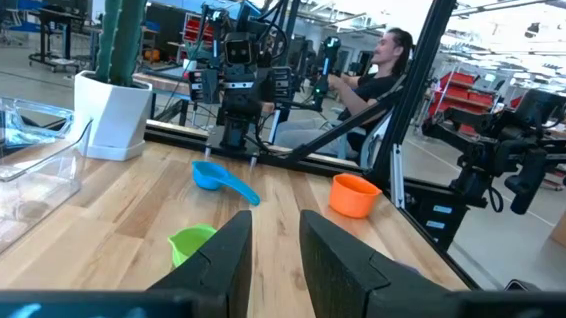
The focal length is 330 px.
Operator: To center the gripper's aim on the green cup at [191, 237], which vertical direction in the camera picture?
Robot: Down, in the camera frame.
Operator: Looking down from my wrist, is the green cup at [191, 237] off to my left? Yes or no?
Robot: yes
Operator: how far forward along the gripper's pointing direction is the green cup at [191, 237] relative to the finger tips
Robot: It's 9.4 inches.
